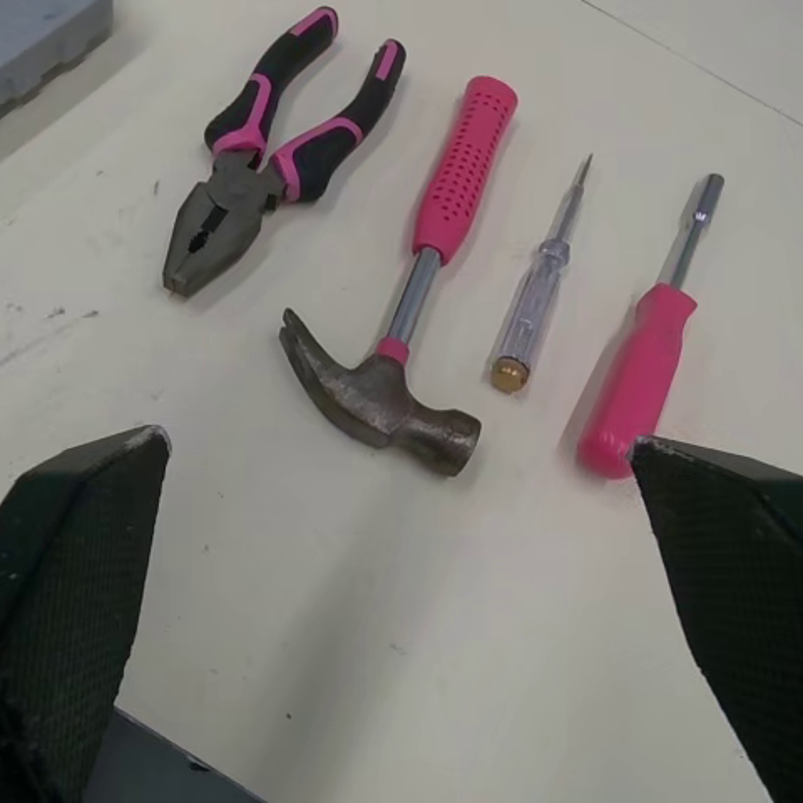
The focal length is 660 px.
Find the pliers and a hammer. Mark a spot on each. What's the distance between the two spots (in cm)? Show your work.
Pliers: at (221, 216), depth ≈ 22.2 cm
Hammer: at (365, 400), depth ≈ 20.9 cm
Gap in the image plane ≈ 7.9 cm
Depth gap = 22.2 − 20.9 = 1.3 cm
Total distance = √(gap in the image plane² + depth gap²) = √(7.9² + 1.3²) = 8.0 cm
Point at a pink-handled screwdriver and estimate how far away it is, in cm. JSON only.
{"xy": [629, 405], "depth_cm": 22.0}
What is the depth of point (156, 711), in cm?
17.4
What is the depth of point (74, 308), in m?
0.212
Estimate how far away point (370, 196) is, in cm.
25.5
